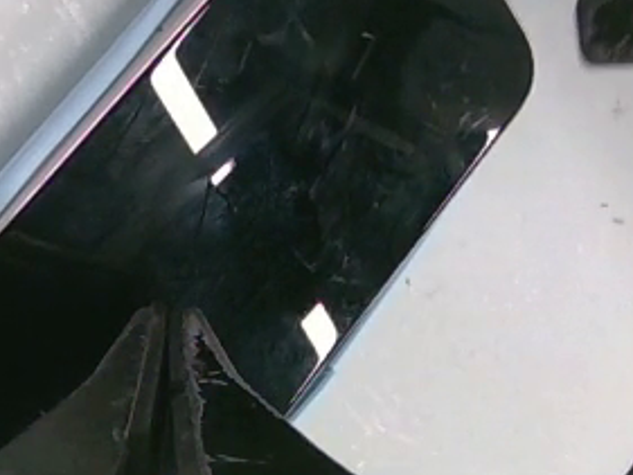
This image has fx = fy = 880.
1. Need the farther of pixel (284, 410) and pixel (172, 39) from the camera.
pixel (284, 410)
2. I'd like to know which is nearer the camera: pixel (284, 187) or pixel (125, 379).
pixel (125, 379)
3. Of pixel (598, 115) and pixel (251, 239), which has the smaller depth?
pixel (251, 239)
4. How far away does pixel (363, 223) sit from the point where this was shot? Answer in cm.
approximately 18.1cm
